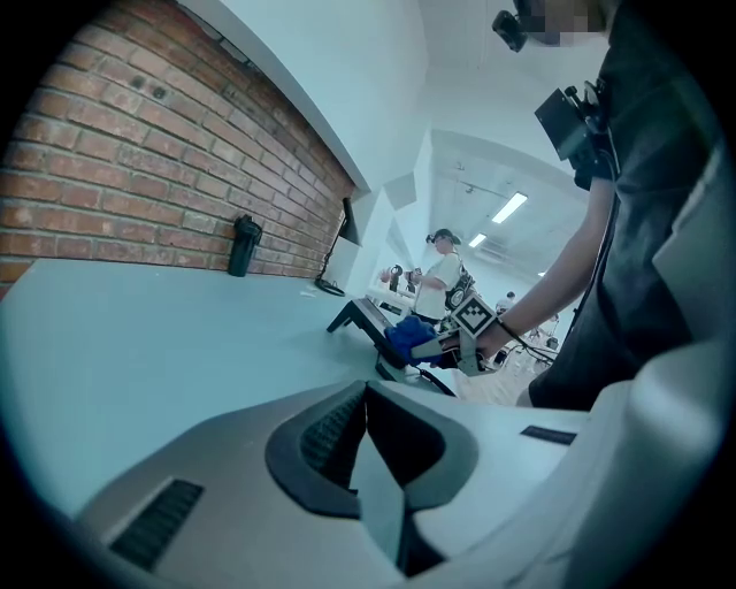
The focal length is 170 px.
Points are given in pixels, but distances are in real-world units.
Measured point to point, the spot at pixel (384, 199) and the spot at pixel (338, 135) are 60.2 centimeters apart.
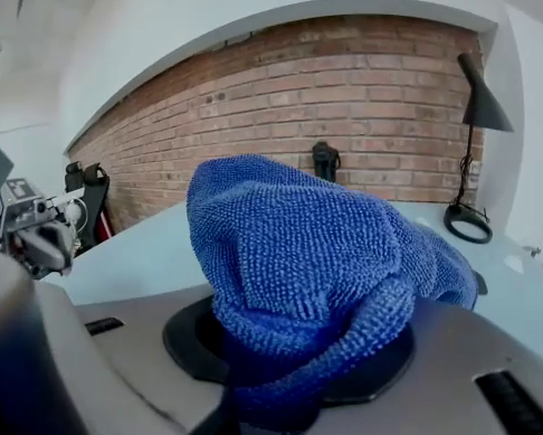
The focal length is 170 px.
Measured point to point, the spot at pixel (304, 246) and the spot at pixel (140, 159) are 140.6 centimeters apart.
